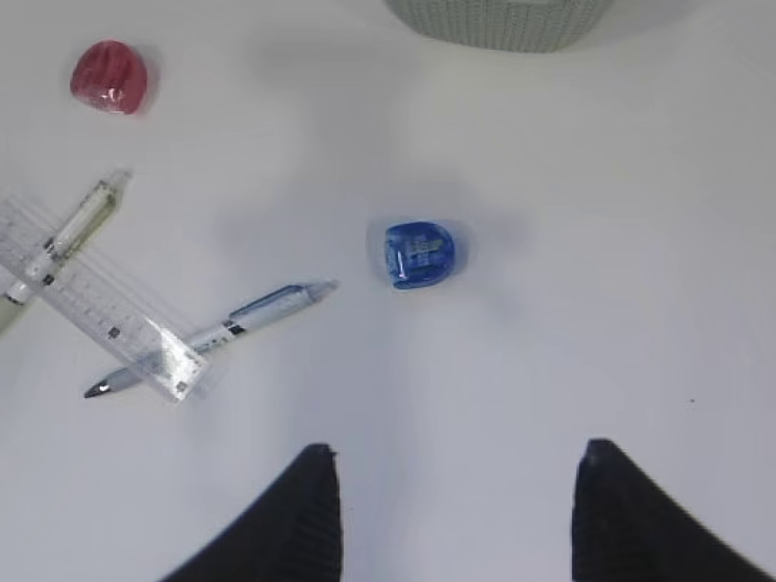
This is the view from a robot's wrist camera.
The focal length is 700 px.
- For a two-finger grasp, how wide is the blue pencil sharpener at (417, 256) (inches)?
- 1.7 in
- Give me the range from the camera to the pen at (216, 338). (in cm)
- 40.2 cm
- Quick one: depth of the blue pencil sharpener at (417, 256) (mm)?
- 399 mm
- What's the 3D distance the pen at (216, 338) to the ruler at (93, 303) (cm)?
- 7.8 cm
